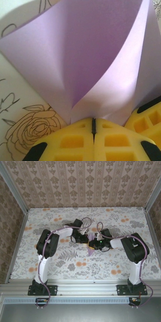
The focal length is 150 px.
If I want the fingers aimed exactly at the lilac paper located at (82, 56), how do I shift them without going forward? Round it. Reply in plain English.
1 centimetre left and 5 centimetres up, roughly.

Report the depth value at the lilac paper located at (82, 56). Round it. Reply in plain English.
About 8 centimetres.

